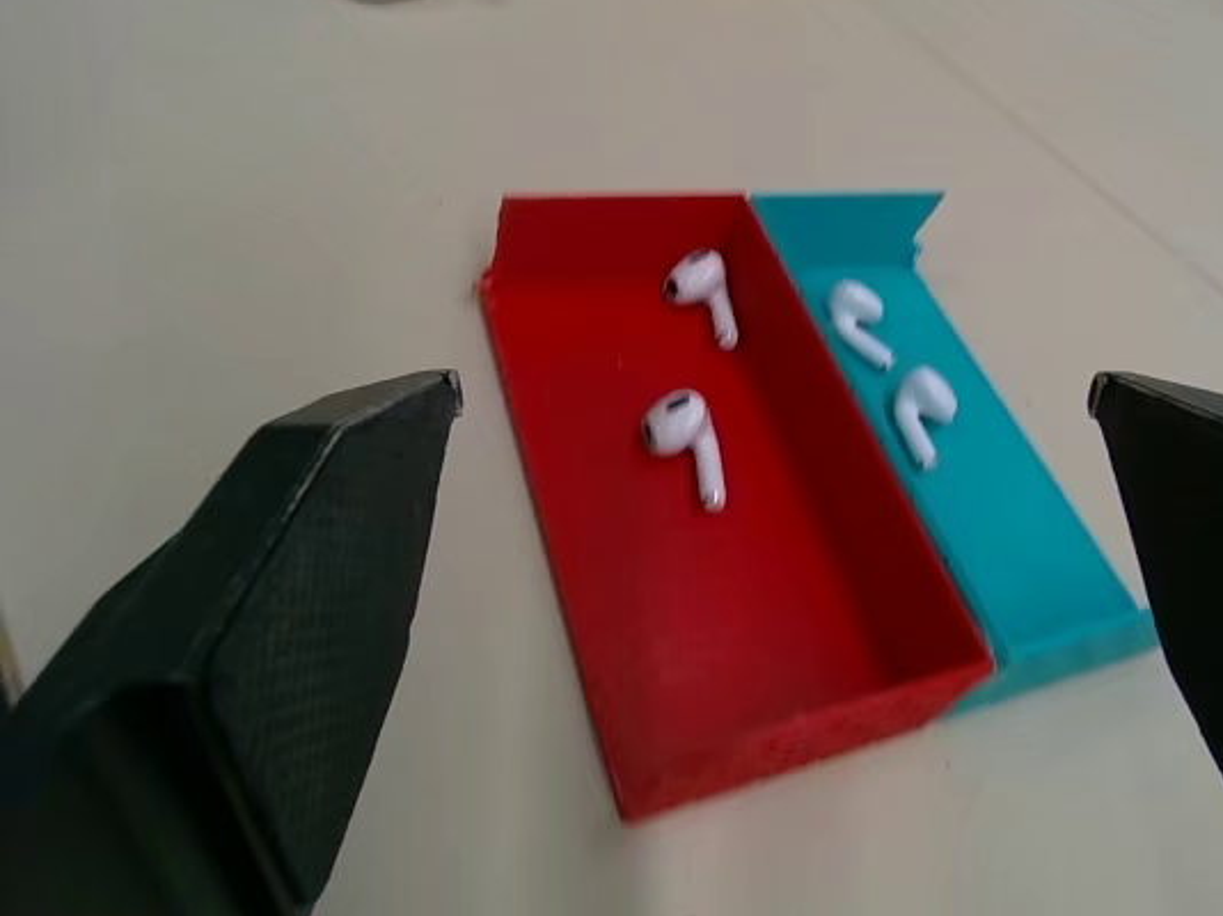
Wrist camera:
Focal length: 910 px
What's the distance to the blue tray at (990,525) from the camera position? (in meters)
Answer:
Approximately 0.249 m.
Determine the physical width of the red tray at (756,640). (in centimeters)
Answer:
About 8.3 cm.
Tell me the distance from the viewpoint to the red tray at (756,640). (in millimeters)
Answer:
It's 210 mm away.
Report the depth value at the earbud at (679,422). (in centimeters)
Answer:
It's roughly 23.5 cm from the lens.
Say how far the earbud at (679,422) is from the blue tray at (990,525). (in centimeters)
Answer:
It comes to 9.1 cm.
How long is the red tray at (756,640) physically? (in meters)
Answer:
Somewhere around 0.149 m.
